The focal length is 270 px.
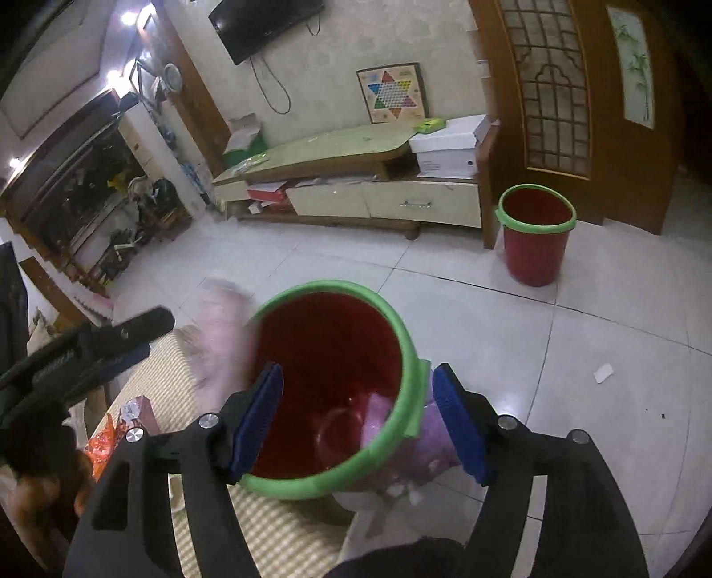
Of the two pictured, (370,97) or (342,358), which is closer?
(342,358)

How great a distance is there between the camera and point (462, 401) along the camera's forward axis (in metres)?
0.089

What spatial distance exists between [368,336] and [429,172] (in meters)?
0.782

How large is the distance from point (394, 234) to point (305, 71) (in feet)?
3.310

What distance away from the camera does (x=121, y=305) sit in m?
2.054

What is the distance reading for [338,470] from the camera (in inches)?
7.18

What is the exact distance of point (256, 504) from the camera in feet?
0.657

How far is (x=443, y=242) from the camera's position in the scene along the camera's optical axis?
1019 millimetres

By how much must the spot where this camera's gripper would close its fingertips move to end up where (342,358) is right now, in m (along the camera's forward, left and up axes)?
(0.260, 0.021, -0.048)

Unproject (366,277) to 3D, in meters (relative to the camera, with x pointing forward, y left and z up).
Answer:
(1.041, -0.041, 0.086)

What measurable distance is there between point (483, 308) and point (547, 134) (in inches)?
28.85

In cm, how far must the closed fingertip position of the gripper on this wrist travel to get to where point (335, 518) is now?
21.1

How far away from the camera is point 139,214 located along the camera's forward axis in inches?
98.90

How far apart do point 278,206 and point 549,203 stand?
53.91 inches

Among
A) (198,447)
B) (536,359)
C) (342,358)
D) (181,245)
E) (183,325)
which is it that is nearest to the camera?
(198,447)

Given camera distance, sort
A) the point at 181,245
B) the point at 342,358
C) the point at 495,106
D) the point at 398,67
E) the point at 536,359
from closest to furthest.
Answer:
1. the point at 342,358
2. the point at 536,359
3. the point at 495,106
4. the point at 398,67
5. the point at 181,245

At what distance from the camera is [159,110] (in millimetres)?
1835

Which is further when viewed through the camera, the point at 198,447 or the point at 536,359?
the point at 536,359

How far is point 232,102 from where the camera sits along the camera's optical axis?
142.3 centimetres

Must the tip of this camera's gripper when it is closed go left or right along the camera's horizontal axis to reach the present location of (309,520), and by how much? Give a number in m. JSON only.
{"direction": "left", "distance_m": 0.044}

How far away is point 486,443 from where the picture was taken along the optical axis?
0.069 m

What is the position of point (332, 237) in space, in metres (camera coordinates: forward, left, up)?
(1.304, 0.115, 0.304)

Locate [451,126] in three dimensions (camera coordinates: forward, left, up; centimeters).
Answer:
(80.6, -34.9, 63.4)

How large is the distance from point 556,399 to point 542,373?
8.5 centimetres

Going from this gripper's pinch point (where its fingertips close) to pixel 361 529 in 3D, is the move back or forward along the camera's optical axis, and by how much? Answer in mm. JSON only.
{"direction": "forward", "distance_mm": 83}

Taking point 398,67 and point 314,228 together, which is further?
point 314,228

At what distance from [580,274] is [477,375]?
533mm
